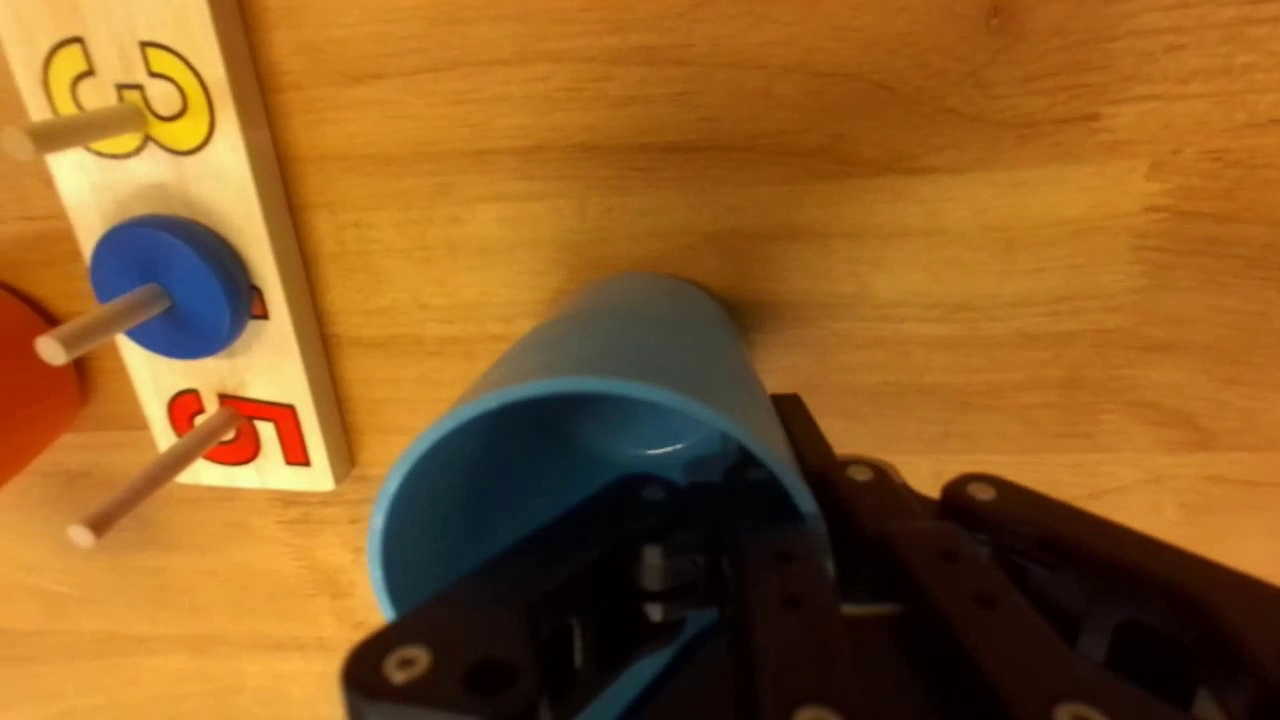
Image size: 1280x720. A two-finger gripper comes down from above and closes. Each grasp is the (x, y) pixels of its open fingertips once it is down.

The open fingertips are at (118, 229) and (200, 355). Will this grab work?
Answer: Yes

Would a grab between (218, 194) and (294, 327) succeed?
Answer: No

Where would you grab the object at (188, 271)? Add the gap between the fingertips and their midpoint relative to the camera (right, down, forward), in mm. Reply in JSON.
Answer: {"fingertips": [[124, 207], [192, 378]], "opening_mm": 46, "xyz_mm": [-121, -17, 184]}

